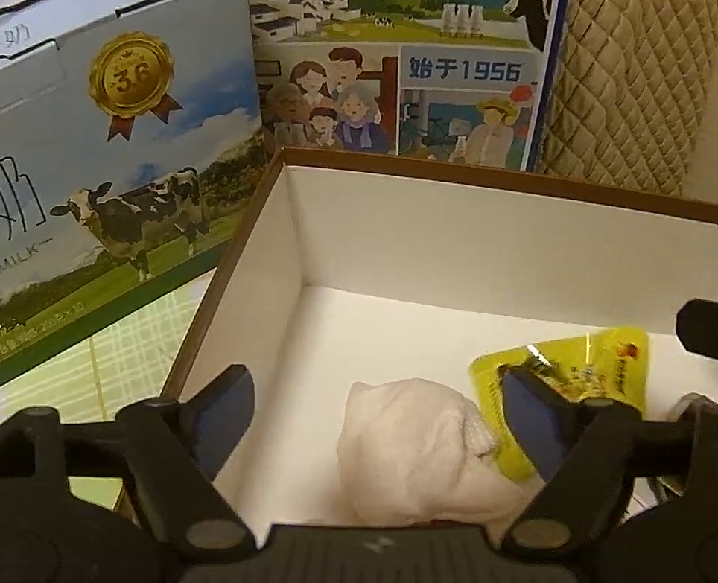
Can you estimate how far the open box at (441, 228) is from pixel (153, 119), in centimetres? About 17.2 centimetres apart.
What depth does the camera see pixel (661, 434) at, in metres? Depth: 0.086 metres.
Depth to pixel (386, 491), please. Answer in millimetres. Its depth is about 258 millimetres.
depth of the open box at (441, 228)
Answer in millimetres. The depth is 308 millimetres.
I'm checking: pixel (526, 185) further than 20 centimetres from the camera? Yes.
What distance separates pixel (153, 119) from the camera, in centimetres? It's 27.9 centimetres away.
